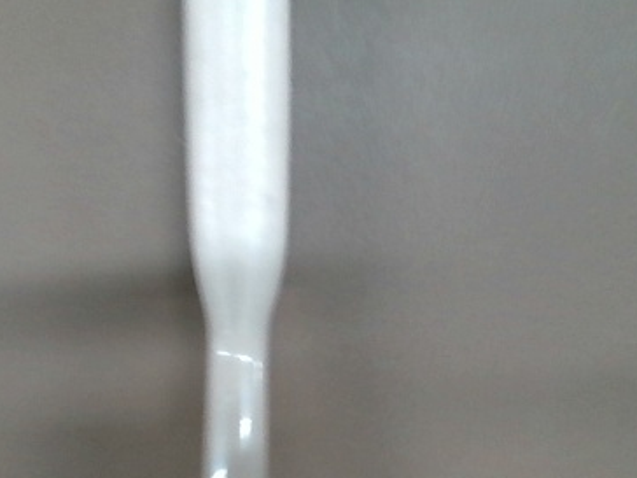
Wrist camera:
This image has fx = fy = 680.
> Give the depth of the spot at (245,384) relative to the camera. Use a full sentence.
Looking through the camera, the spot at (245,384) is about 263 millimeters away.
> What's nearer the camera in this picture, the spot at (469,191) or the spot at (242,167)? Use a full sentence.
Of the spot at (242,167) and the spot at (469,191), the one nearer the lens is the spot at (242,167).
> distance from the spot at (431,53) to the spot at (158,309)? Use a full sentence.
The spot at (158,309) lies at a distance from the spot at (431,53) of about 166 millimeters.
